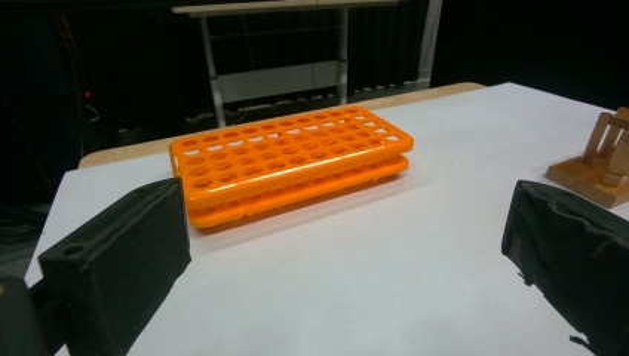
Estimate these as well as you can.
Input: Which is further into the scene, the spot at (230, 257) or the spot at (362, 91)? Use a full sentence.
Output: When the spot at (230, 257) and the spot at (362, 91) are compared by camera distance, the farther is the spot at (362, 91).
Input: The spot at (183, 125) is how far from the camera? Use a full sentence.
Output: The spot at (183, 125) lies at roughly 1668 millimetres from the camera.
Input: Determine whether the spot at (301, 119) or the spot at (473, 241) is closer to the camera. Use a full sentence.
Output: For the spot at (301, 119) versus the spot at (473, 241), closer to the camera is the spot at (473, 241).
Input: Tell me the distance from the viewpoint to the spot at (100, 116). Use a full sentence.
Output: The camera sees the spot at (100, 116) at a depth of 1681 millimetres.
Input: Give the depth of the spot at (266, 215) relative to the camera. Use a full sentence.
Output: The depth of the spot at (266, 215) is 319 millimetres.
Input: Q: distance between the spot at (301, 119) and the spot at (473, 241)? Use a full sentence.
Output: As the crow flies, the spot at (301, 119) to the spot at (473, 241) is 236 millimetres.
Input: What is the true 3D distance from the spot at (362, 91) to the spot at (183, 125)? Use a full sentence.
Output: In the real scene, the spot at (362, 91) and the spot at (183, 125) are separated by 1470 millimetres, point to point.
